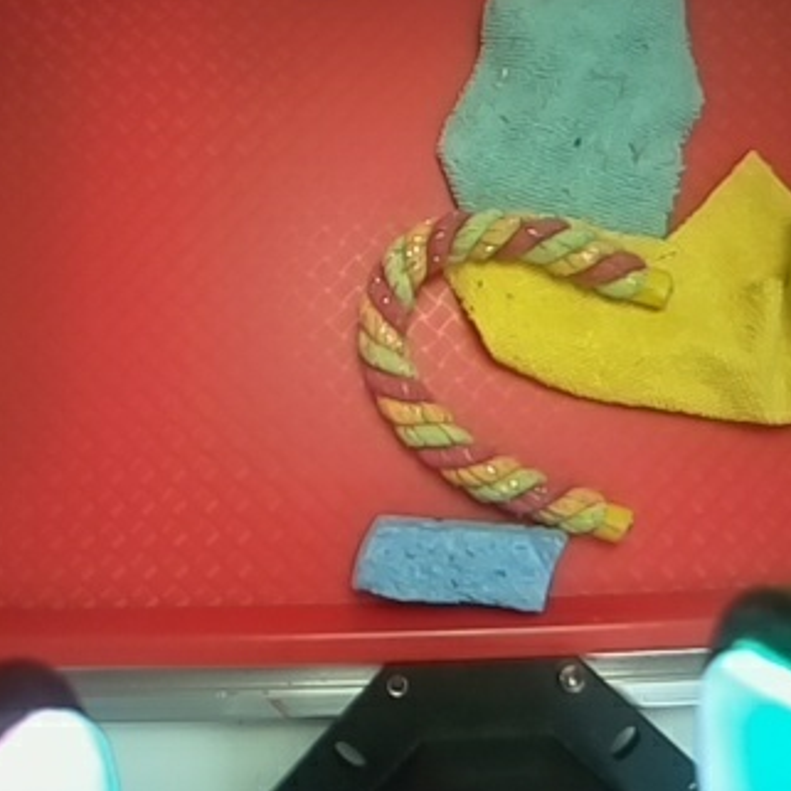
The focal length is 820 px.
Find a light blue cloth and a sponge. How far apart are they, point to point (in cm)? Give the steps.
Light blue cloth: at (580, 67), depth: about 29.5 cm
Sponge: at (457, 560), depth: about 26.4 cm
Offset across the image: about 18.1 cm
Depth offset = 29.5 - 26.4 = 3.1 cm
Straight-line distance = sqrt(offset across the image^2 + depth offset^2) = sqrt(18.1^2 + 3.1^2) = 18.4 cm
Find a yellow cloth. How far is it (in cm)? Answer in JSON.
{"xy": [750, 314], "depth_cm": 27.8}
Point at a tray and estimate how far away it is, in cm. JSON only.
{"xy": [109, 314], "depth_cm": 28.9}
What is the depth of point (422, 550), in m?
0.264
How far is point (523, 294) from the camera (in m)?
0.281
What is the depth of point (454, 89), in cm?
29.9
